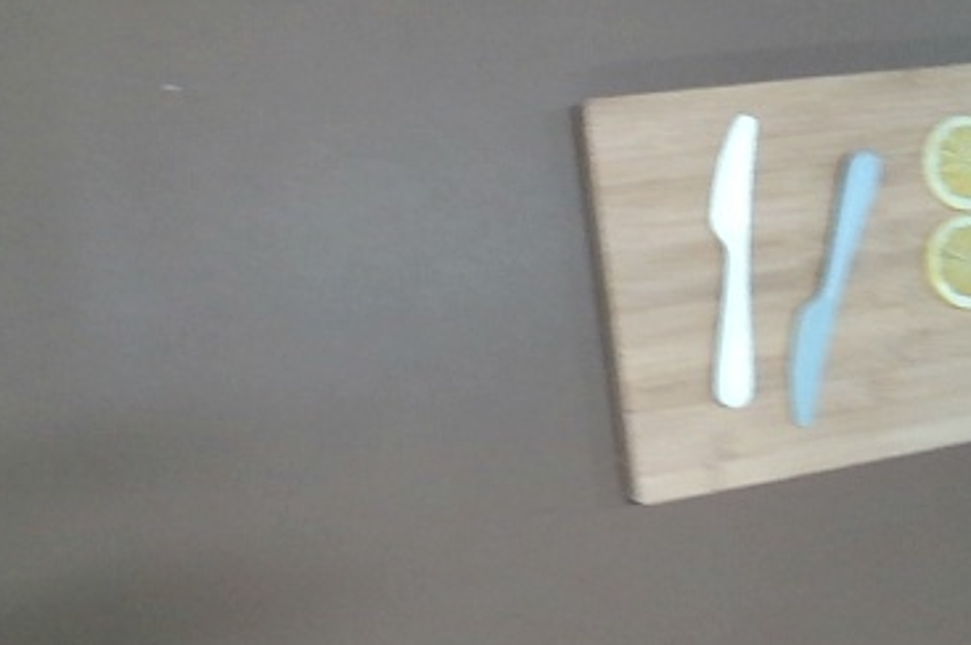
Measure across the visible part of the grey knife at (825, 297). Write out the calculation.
Real span ≈ 17.0 cm
Edge pixels: (793, 417), (864, 152)
Span in the image = √((864 − 793)² + (417 − 152)²) = 274 px
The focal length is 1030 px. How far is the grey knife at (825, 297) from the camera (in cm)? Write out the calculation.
Distance = focal length × real span / span in the image = 1030 × 17.0 / 274 = 63.9 cm
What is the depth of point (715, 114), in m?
0.61
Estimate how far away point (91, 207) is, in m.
0.54
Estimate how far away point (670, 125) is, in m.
0.60
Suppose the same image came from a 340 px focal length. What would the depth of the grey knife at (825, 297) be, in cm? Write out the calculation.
Distance = focal length × real span / span in the image = 340 × 17.0 / 274 = 21.1 cm
